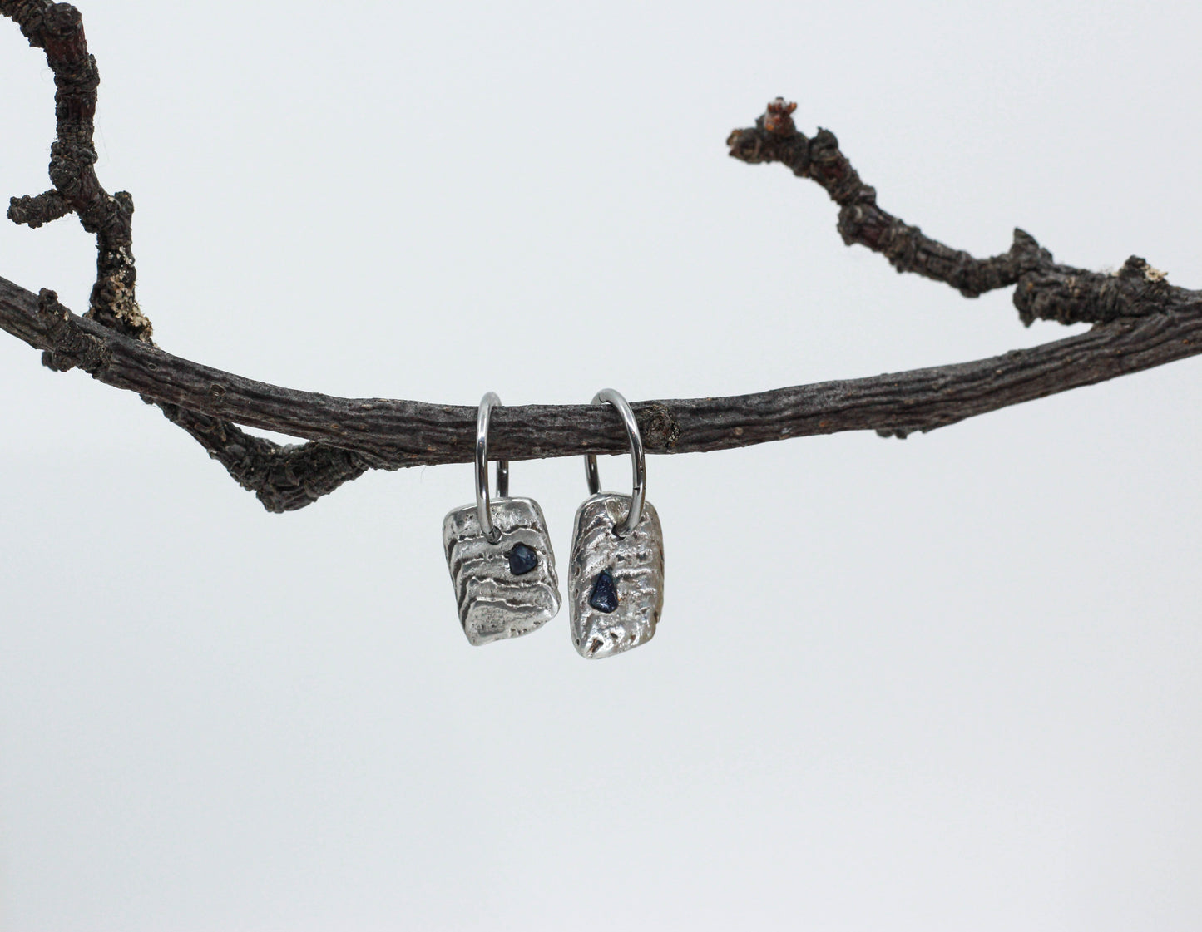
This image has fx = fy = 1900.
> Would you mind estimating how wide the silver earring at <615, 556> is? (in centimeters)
About 0.9 cm
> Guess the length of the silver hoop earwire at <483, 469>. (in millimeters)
About 14 mm
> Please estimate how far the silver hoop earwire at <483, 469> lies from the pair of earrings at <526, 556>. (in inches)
About 0.4 in
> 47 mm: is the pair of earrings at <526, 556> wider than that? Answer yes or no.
No
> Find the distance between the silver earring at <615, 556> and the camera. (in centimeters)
About 18.2 cm
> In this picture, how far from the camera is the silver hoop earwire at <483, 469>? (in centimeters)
About 17.6 cm
